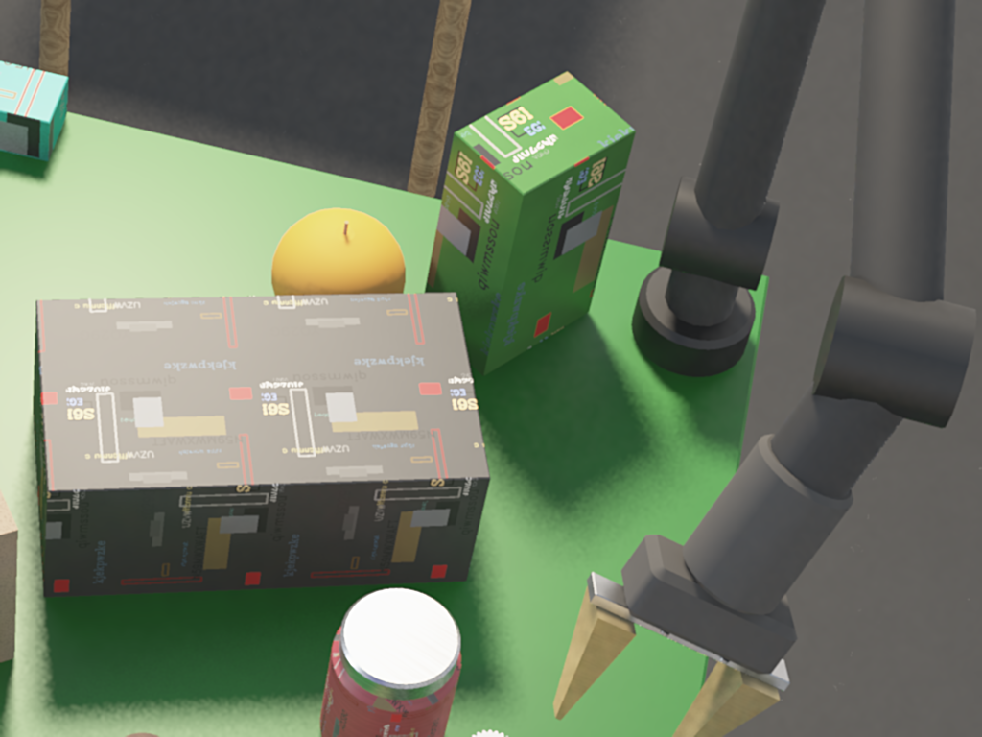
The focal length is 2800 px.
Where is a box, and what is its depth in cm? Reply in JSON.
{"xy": [254, 442], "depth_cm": 155.2}
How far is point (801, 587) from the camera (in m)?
2.53
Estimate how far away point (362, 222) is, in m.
1.71
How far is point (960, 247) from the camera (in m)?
2.83
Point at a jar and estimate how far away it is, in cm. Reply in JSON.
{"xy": [392, 668], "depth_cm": 147.6}
